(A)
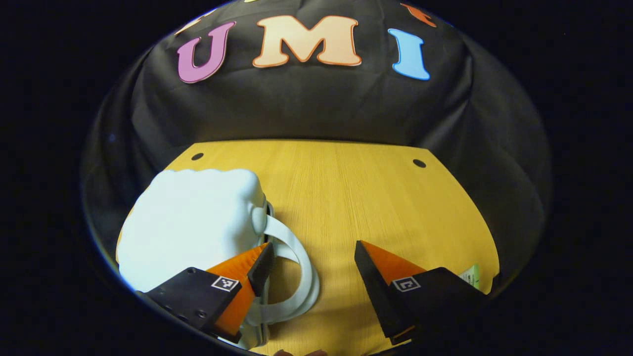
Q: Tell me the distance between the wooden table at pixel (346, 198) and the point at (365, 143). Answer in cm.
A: About 33.7 cm.
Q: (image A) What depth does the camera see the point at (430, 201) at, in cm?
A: Depth: 34.1 cm.
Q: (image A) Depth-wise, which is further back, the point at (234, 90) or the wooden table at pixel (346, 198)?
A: I think the point at (234, 90).
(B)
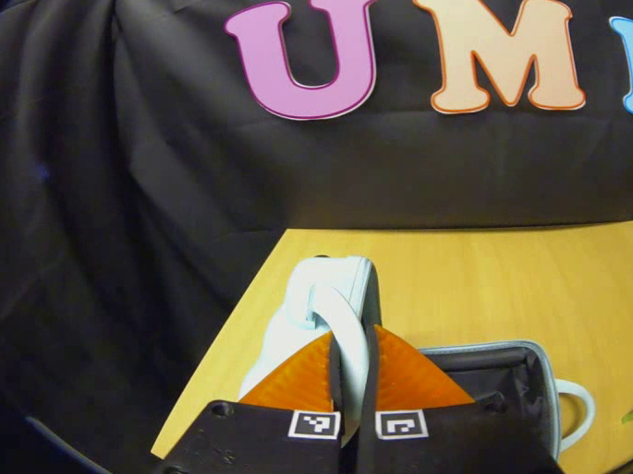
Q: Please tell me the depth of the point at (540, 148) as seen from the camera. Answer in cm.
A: I'd estimate 44.8 cm.
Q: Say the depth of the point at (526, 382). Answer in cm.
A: 29.4 cm, roughly.
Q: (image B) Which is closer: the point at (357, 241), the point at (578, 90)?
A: It looks like the point at (578, 90) is nearer.
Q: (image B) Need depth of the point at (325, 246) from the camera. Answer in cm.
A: 70.4 cm from the camera.
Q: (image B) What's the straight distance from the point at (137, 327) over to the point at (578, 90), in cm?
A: The distance is about 121.5 cm.
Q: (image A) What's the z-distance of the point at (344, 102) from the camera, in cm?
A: Somewhere near 46.8 cm.
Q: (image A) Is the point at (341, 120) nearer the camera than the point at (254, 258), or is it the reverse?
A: The nearer one is the point at (254, 258).
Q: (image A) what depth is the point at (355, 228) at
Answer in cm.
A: Its depth is about 28.7 cm.
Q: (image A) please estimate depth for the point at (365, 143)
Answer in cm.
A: That's 58.3 cm.
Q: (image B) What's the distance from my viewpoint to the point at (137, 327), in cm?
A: I'd say 66.7 cm.
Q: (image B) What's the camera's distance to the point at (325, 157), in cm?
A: 60.7 cm from the camera.
